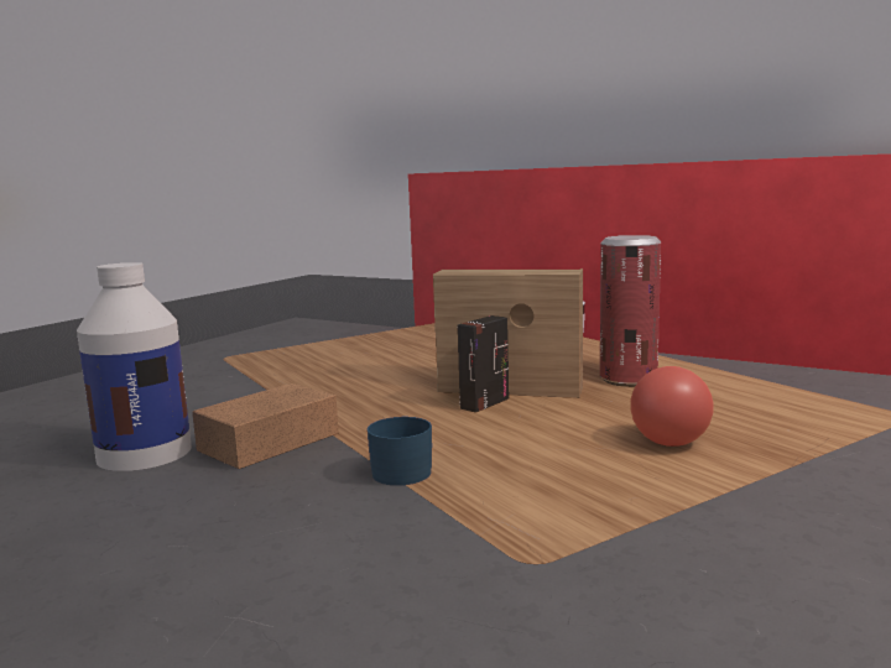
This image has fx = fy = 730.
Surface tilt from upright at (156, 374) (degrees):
0°
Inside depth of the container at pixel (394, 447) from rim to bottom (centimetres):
2.7 centimetres
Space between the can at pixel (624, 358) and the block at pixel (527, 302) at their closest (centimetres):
2.5 centimetres
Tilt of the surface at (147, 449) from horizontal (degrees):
89°
